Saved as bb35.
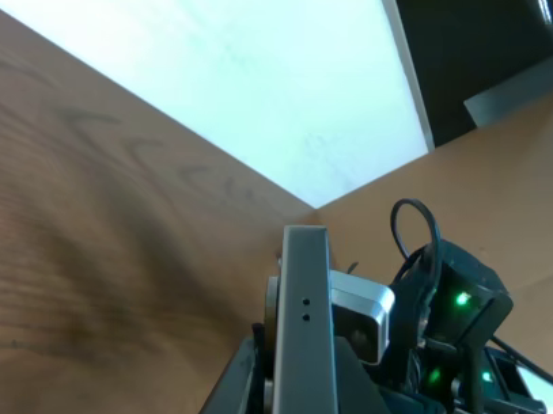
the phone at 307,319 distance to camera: 80 mm
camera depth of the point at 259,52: 641 mm
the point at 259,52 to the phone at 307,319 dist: 613 mm
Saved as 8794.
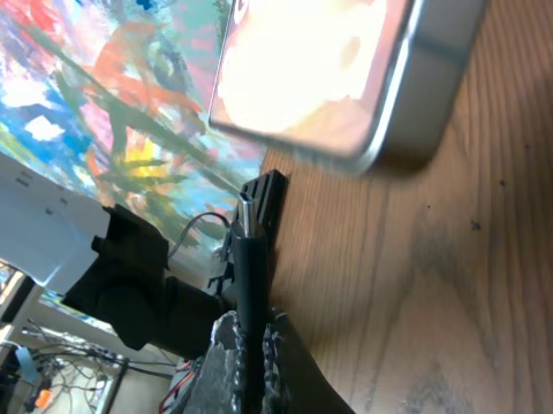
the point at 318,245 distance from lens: 361 mm
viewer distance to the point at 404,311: 262 mm
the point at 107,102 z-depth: 975 mm
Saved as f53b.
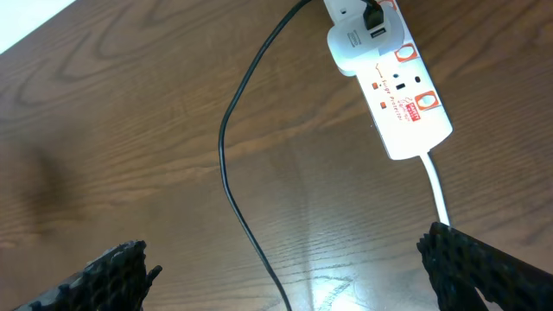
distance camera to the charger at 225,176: 370 mm
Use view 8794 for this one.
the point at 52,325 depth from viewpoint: 1330 mm
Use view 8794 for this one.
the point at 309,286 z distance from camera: 339 mm
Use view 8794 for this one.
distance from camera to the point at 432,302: 252 mm
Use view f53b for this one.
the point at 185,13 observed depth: 394 mm
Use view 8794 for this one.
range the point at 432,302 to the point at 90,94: 1001 mm
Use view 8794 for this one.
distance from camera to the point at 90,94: 963 mm
